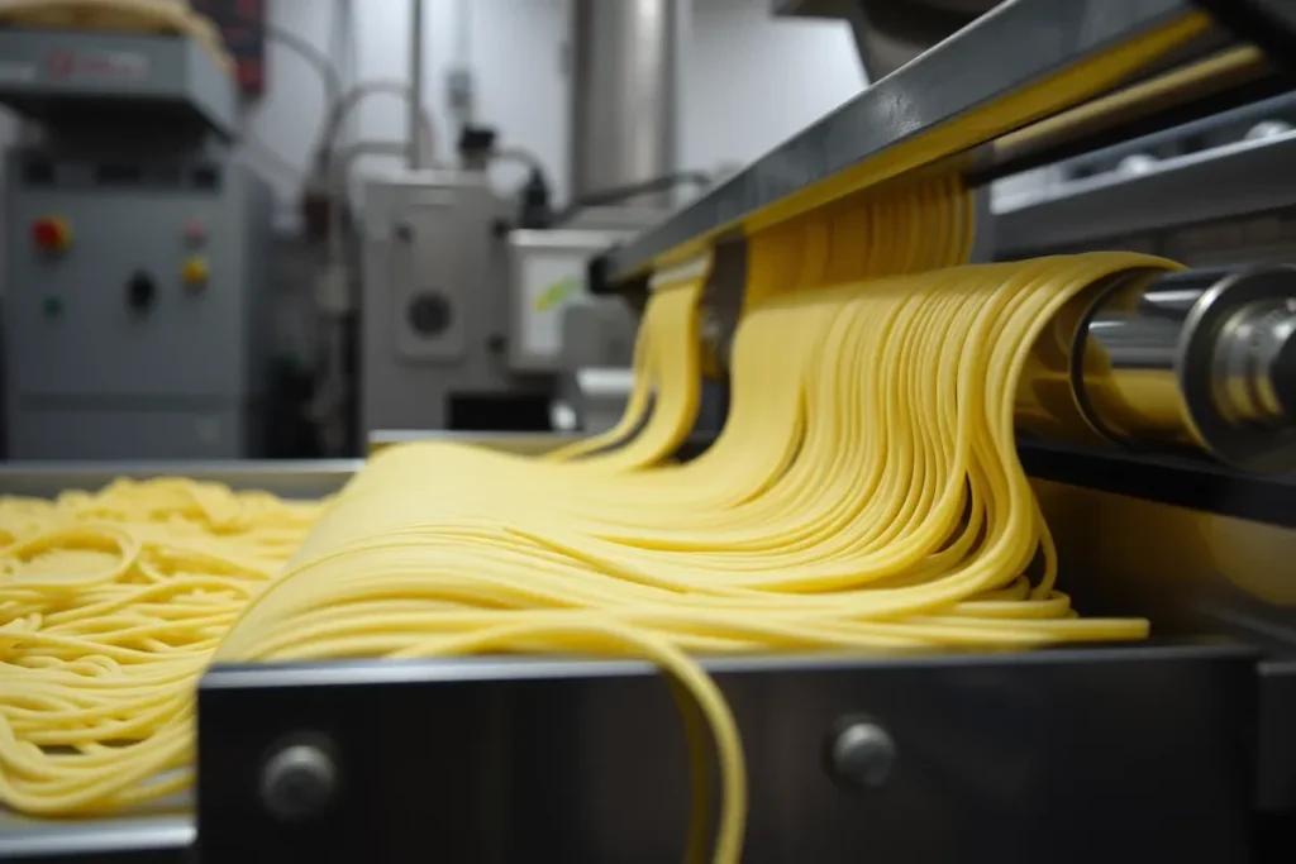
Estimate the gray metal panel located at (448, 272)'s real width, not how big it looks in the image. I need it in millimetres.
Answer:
About 230 millimetres.
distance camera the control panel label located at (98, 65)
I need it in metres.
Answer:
About 2.726 metres.
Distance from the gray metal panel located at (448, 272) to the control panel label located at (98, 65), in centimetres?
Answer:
About 64.3 centimetres.
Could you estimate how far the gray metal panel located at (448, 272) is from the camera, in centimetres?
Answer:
About 276.6 centimetres.
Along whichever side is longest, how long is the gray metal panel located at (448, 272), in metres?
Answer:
About 0.413 metres.
